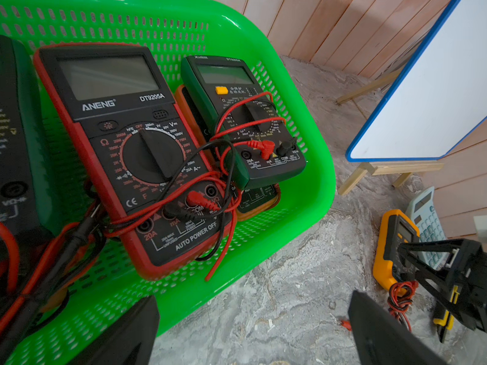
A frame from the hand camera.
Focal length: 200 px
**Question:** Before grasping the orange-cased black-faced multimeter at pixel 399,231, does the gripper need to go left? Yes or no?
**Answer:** no

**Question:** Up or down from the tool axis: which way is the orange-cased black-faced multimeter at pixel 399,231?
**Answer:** down

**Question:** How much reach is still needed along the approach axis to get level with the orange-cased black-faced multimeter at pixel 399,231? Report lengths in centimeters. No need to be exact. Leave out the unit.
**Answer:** 23

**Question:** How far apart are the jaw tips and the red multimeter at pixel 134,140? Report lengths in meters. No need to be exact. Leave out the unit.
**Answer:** 0.14

